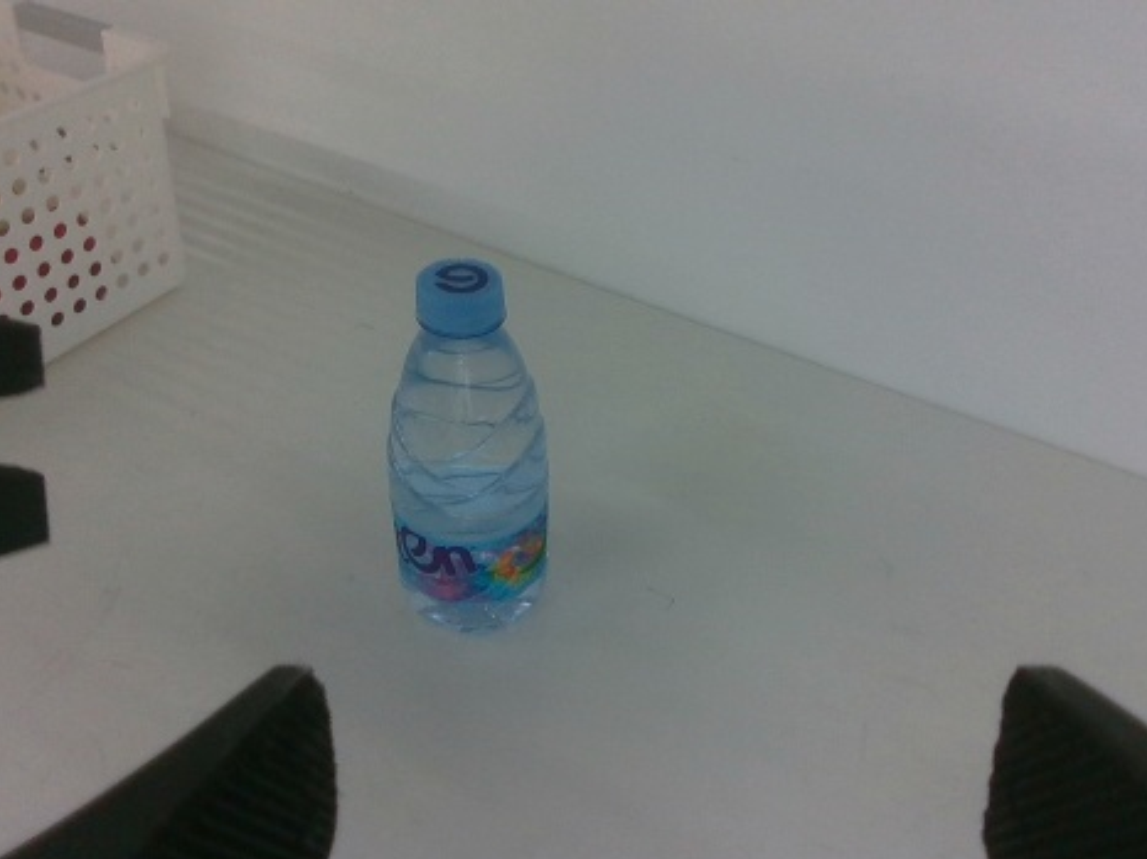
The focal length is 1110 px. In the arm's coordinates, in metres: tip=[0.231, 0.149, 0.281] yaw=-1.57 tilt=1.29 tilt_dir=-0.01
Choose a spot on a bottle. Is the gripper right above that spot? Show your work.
Bottle: at (471, 456)
Going straight down, the gripper lands: below the picture
Offset right in the picture ≈ -0.055 m
Offset up in the picture ≈ 0.258 m
Picture right, in the arm's axes = (cos(yaw), sin(yaw)) = (cos(-1.57), sin(-1.57)) = (0.001, -1.000)
Picture up, in the arm's axes = (-sin(yaw), cos(yaw)) = (1.000, 0.001)
Move = offset right × picture right + offset up × picture up = -0.055 × (0.001, -1.000) + 0.258 × (1.000, 0.001) = (0.258, 0.055) m
Goal = tip + move = (0.231, 0.149) + (0.258, 0.055) = (0.489, 0.204) m
Length of the move = √(0.258² + 0.055²) = 0.264 m
Lined up (within 0.02 m)? 0.264 ≥ 0.02, so no
